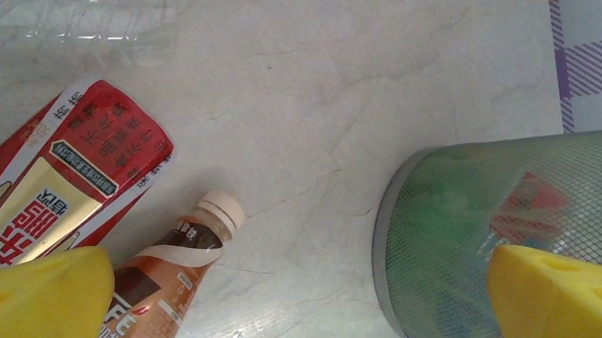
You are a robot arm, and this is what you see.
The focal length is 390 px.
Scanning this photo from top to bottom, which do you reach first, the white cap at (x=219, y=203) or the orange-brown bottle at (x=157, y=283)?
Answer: the white cap
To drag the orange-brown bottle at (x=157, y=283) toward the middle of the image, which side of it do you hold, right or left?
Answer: right
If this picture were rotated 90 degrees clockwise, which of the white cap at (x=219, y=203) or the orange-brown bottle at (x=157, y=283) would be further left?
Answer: the orange-brown bottle
